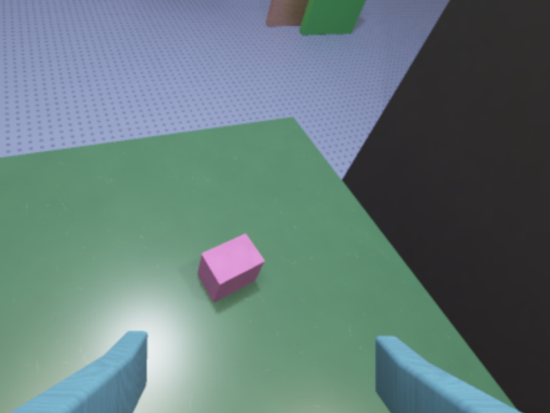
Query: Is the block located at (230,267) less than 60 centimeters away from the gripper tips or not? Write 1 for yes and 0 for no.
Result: 1
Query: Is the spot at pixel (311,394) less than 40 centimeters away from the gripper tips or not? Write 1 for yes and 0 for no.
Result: 1
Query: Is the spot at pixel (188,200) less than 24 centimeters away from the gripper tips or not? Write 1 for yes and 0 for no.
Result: 0
